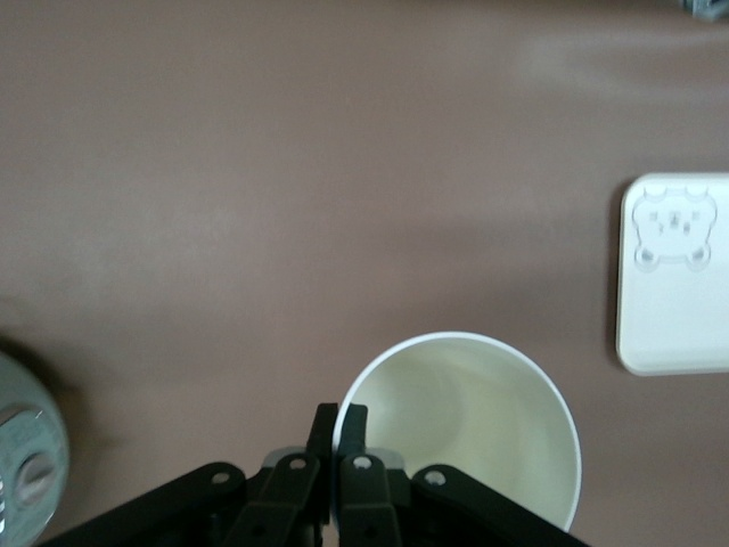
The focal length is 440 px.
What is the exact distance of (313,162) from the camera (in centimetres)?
45.9

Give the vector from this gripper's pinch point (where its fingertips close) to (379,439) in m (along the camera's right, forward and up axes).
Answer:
(0.016, 0.049, -0.016)

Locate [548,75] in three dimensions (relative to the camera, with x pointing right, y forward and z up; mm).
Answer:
(194, 472, 218)

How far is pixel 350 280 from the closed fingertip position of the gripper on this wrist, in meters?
0.32

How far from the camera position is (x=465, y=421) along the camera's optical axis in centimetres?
20.8

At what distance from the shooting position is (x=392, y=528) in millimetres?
87

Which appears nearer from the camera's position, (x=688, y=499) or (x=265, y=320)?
(x=265, y=320)

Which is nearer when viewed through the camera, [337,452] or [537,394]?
[337,452]

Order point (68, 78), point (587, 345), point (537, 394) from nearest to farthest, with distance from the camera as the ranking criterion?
point (537, 394), point (68, 78), point (587, 345)

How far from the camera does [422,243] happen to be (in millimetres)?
476

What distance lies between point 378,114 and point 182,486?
42.1 centimetres

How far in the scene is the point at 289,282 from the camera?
468 mm

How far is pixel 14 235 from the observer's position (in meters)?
0.44

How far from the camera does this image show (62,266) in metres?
0.45

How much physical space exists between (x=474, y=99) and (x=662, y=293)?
308 millimetres

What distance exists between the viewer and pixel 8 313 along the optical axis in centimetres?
44.6

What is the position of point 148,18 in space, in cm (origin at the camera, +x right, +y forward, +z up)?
(-21.7, 43.2, 25.6)

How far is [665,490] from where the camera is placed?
528mm

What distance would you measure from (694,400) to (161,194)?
2.123 ft

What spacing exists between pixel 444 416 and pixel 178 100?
405 millimetres

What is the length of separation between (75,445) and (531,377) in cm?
49.8

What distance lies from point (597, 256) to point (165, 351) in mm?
483

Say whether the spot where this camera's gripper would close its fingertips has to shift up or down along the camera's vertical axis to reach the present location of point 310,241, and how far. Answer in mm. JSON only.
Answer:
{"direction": "up", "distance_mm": 102}

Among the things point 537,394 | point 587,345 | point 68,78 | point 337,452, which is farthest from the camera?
point 587,345

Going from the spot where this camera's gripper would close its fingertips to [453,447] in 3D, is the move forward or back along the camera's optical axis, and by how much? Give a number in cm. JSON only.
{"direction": "forward", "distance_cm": 4.6}

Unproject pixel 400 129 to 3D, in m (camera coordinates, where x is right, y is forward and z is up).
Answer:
(0.034, 0.463, 0.157)

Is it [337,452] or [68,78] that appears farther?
[68,78]
